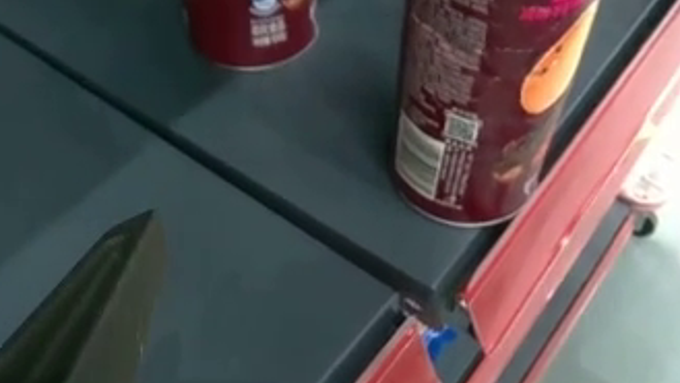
Query: dist point (561, 212) to point (176, 23)? I need it in cm. Format: JSON
Result: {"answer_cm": 21.4}
Query: What's the distance between point (149, 137) and point (170, 13)? I need it in cm. Format: JSON
Result: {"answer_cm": 8.8}
Query: Please report the distance between the lens and point (170, 13). I need it in cm. Format: JSON
Result: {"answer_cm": 37.2}
Query: Roughly how far is point (443, 276) from point (319, 187) in the actual scene? I need it in cm. Format: JSON
Result: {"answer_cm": 6.7}
Query: Please determine whether point (149, 137) is closer to the camera than point (443, 276). Format: JSON
Result: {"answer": false}
Query: What's the camera depth reading for point (176, 23)? I need it in cm. Format: JSON
Result: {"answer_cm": 36.6}
